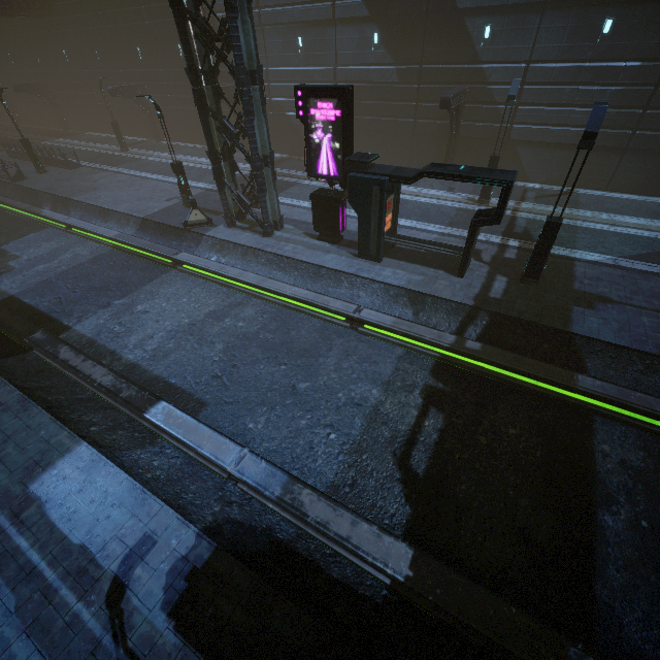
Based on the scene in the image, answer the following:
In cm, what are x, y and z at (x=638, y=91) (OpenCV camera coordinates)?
(1538, -1189, 1644)

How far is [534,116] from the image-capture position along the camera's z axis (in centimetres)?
1894

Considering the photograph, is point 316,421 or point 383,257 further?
point 383,257

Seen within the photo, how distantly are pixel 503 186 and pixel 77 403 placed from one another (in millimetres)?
14987

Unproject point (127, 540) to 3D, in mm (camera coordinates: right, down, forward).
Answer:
(-4013, 4176, 6535)

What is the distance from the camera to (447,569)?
6.28m

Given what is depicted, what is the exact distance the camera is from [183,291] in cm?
1514

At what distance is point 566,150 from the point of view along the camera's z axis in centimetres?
1927

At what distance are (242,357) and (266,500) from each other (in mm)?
5249

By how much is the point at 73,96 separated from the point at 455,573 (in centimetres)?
5489

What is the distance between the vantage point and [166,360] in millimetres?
11820

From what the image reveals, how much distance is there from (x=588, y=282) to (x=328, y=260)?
33.4 feet

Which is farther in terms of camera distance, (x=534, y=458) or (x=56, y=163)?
(x=56, y=163)

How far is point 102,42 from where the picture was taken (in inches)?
1247

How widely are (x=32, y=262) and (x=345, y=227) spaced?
670 inches

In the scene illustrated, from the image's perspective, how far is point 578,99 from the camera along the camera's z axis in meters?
17.7

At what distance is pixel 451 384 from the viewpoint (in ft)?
34.5

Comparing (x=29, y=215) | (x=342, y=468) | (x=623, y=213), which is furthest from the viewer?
(x=29, y=215)

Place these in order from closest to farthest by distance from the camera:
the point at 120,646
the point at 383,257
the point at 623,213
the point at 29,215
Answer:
the point at 120,646
the point at 383,257
the point at 623,213
the point at 29,215

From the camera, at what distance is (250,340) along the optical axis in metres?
12.4

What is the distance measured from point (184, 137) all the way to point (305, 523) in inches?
1501

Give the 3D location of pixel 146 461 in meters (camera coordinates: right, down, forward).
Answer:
(-4.74, 3.41, 8.55)

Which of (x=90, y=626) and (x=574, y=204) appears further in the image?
(x=574, y=204)
